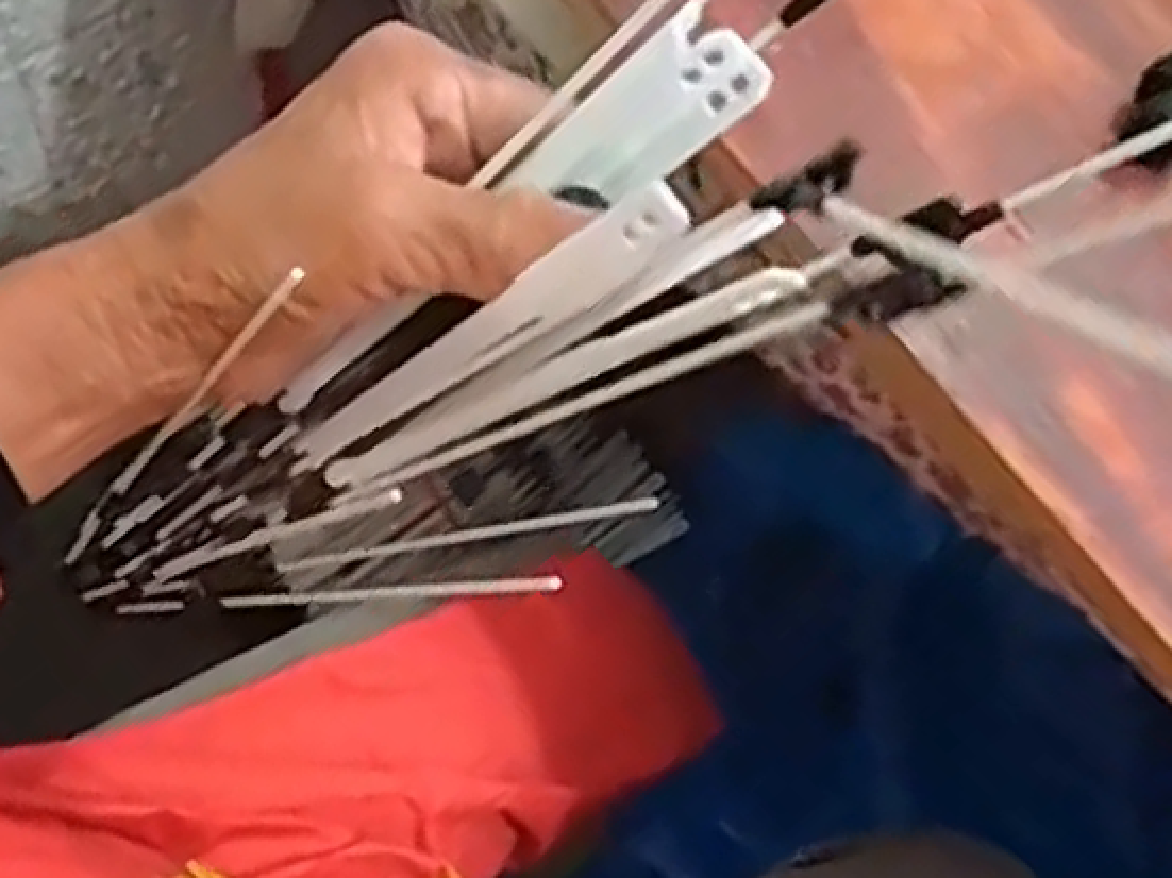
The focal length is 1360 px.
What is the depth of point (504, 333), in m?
0.305
